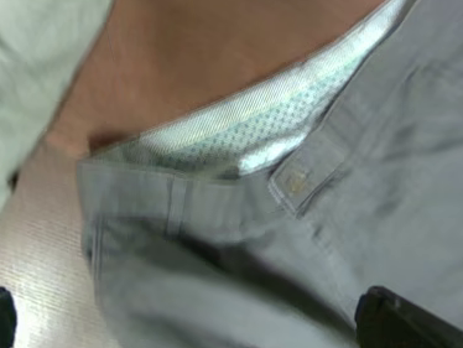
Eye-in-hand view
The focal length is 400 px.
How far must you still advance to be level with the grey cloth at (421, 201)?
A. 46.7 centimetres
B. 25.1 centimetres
B
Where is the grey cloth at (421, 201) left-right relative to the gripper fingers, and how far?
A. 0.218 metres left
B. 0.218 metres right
B
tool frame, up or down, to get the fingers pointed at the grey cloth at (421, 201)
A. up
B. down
B
